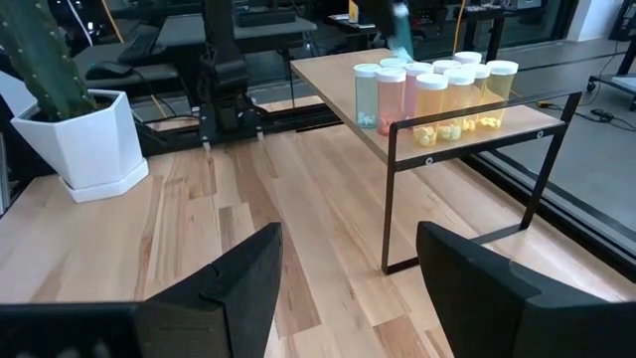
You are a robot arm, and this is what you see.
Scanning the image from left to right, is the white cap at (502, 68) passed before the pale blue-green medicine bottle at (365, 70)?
no
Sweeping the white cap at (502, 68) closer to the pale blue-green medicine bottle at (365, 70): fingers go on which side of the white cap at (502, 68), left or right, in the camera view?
right
